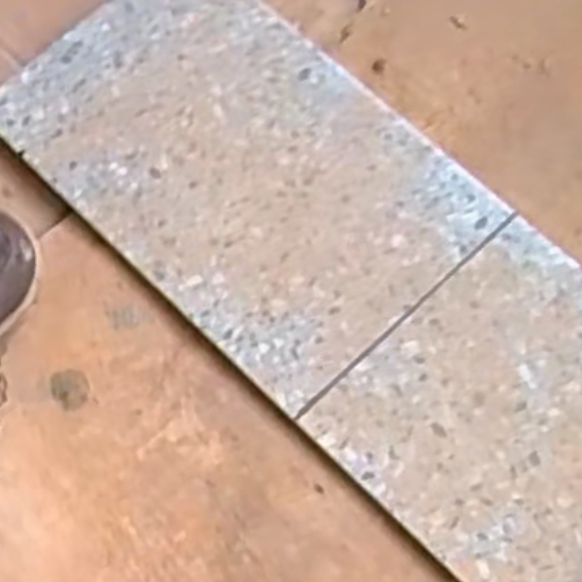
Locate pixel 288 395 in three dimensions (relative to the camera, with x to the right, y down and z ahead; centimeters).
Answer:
(-0.1, 5.7, 50.5)

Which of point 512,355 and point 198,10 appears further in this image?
point 198,10

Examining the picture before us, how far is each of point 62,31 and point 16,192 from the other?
0.110 meters

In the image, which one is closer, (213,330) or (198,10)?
(213,330)

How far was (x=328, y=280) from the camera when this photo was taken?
532 millimetres

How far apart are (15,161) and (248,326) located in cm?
18.8

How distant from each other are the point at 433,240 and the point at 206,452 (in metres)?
0.176

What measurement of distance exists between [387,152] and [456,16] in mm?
111

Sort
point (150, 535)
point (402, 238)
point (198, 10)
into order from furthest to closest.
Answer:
point (198, 10) > point (402, 238) > point (150, 535)

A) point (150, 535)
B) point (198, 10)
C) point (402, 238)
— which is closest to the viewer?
point (150, 535)

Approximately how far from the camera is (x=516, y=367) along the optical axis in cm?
50.9

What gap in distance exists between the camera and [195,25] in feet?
1.963

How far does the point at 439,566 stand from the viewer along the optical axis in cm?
47.9

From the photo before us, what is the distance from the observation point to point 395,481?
48.7 centimetres

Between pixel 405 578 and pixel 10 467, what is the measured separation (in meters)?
0.220

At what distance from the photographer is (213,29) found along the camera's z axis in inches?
23.54

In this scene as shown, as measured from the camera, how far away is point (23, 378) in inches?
20.57

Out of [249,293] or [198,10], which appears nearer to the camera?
[249,293]

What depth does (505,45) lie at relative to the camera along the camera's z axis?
60.0 centimetres

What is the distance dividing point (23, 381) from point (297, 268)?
0.167 m

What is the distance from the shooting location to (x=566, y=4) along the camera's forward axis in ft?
2.009

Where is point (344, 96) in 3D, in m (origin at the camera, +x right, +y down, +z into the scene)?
(0.031, -0.115, 0.575)

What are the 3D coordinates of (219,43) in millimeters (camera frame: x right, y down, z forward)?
(-45, -152, 595)
